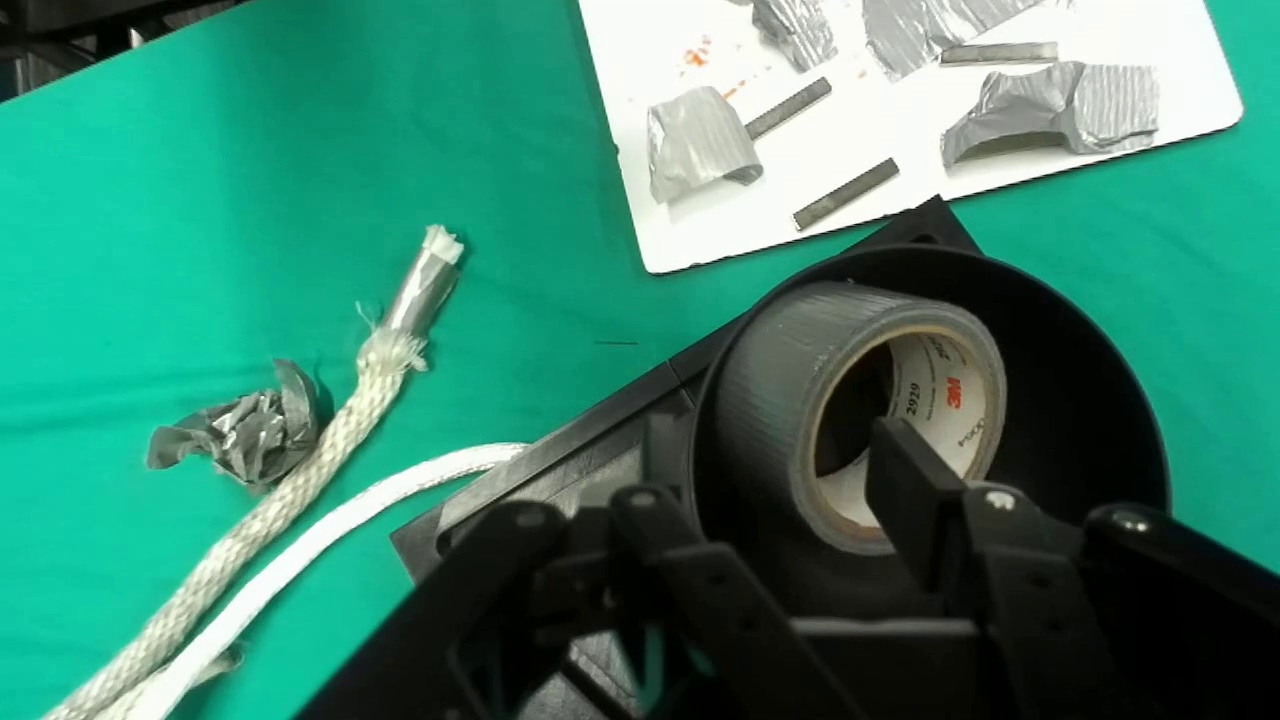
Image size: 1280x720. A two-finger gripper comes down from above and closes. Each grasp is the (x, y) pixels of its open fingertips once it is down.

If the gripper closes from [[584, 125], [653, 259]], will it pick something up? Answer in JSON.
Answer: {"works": false, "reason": "misses"}

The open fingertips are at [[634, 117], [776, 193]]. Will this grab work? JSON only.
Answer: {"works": true}

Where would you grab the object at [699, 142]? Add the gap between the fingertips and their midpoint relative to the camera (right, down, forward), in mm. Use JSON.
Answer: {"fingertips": [[630, 157], [778, 145]], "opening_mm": 77, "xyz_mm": [31, -112, 384]}

